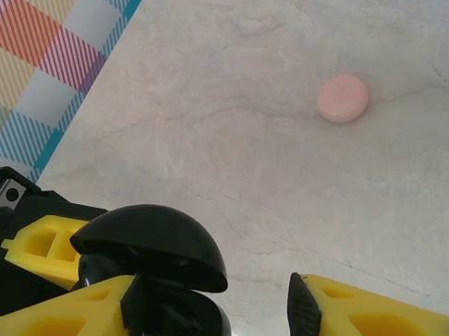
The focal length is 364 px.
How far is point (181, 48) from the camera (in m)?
0.549
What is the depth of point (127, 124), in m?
0.563
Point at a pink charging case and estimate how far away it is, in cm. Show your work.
Pixel: (344, 99)
Edge pixels: (317, 99), (369, 99)
Apparent size = 369 - 317 = 52 px
True size ≈ 4.9 cm
Distance = focal length * true size / apparent size = 364 * 4.9 / 52 = 34.3 cm
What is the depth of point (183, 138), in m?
0.484
